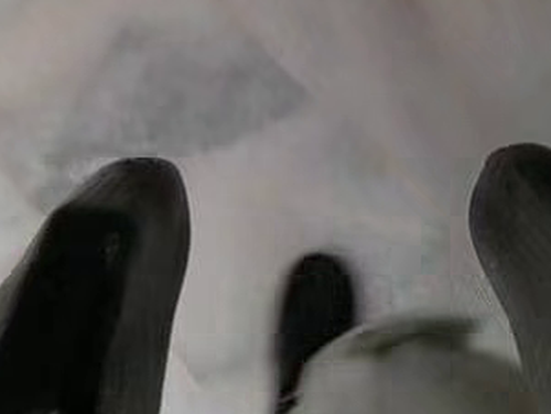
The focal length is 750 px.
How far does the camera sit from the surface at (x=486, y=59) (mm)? 665 mm
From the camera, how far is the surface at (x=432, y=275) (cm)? 66.4 cm
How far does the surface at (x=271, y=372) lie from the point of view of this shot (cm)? 66.3 cm
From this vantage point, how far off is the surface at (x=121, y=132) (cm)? 66.5 cm
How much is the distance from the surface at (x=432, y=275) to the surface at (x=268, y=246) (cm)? 14.7 cm
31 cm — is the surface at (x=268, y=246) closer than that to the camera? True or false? false
